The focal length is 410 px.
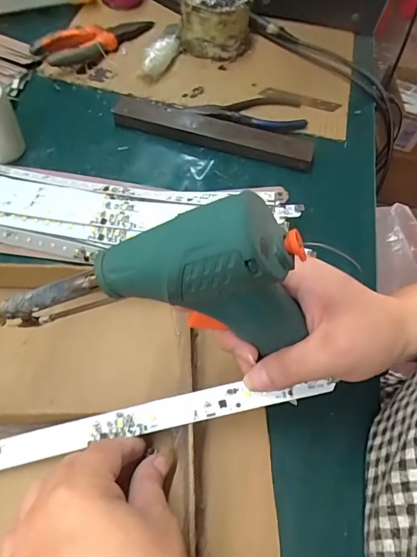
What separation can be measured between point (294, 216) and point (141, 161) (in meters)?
0.17

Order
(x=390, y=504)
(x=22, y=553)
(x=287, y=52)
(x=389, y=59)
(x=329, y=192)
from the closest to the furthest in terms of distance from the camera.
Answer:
(x=22, y=553) → (x=390, y=504) → (x=329, y=192) → (x=287, y=52) → (x=389, y=59)

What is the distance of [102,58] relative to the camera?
483mm

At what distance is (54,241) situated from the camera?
0.33 meters

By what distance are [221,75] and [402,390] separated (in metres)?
0.41

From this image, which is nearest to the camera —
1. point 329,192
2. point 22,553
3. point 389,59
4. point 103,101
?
point 22,553

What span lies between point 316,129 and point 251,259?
33.8 centimetres

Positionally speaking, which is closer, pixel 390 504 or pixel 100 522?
pixel 100 522

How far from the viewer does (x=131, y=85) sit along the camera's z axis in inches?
18.55

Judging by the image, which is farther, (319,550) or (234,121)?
(234,121)

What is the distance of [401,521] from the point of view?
0.20m

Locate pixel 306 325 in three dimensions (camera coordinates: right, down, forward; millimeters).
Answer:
(56, 27, 231)

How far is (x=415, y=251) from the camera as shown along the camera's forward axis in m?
0.74

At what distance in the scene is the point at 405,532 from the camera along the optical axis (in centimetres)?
19.6

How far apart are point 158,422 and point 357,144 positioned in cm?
36.5

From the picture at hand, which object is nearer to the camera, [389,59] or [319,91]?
[319,91]

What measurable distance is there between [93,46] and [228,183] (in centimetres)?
24.7

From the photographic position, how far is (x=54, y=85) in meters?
0.47

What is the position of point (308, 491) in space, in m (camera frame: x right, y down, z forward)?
(0.066, 0.141, 0.269)

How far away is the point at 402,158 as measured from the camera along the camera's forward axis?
123.5 centimetres

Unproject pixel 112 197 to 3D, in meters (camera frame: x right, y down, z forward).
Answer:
(-0.083, -0.070, 0.350)

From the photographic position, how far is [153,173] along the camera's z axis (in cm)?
40.4

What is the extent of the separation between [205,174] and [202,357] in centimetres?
19.1
